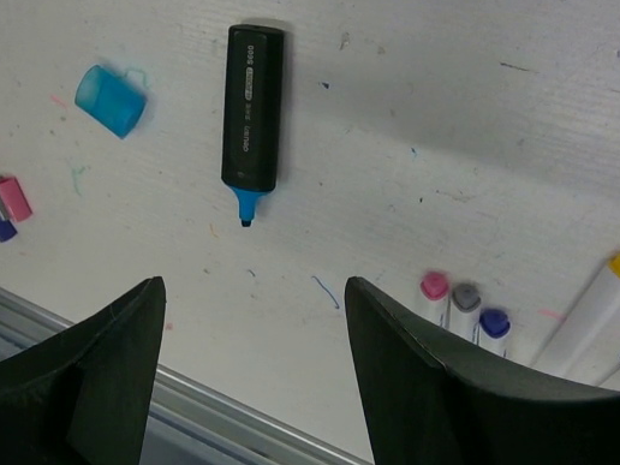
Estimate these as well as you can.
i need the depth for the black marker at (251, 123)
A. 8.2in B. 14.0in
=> A
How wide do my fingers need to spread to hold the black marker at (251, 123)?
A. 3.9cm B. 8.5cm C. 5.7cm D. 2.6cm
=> D
